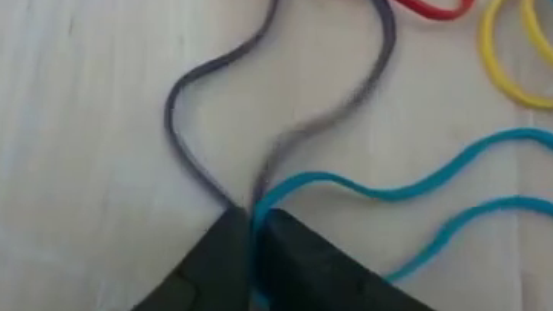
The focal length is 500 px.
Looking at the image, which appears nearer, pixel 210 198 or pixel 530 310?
pixel 210 198

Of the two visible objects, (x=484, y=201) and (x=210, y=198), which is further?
(x=484, y=201)

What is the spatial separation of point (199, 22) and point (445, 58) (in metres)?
0.066

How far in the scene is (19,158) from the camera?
0.321 ft

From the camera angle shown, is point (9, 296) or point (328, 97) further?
point (328, 97)

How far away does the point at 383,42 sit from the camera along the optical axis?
132 millimetres

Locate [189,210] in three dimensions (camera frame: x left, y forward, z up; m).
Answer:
(0.019, 0.107, -0.012)

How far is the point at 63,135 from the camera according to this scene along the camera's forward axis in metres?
0.102

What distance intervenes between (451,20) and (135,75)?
8.6cm

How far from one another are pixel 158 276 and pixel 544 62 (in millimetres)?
119

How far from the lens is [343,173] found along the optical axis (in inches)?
4.76

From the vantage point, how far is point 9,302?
0.303 feet

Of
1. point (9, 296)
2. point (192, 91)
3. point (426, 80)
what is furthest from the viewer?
point (426, 80)

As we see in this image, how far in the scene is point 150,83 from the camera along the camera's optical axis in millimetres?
110

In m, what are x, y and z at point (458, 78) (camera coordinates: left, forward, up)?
(-0.047, 0.137, 0.020)

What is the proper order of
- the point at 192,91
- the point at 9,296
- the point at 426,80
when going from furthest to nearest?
the point at 426,80, the point at 192,91, the point at 9,296

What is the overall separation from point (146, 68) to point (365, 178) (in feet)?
0.190

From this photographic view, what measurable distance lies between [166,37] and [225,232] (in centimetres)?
5.0

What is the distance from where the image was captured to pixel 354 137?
0.406ft

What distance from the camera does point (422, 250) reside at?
0.124 meters

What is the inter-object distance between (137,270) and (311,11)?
7.6cm

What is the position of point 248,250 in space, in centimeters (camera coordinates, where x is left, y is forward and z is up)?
(0.5, 8.8, -1.7)

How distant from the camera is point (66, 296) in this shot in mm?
96
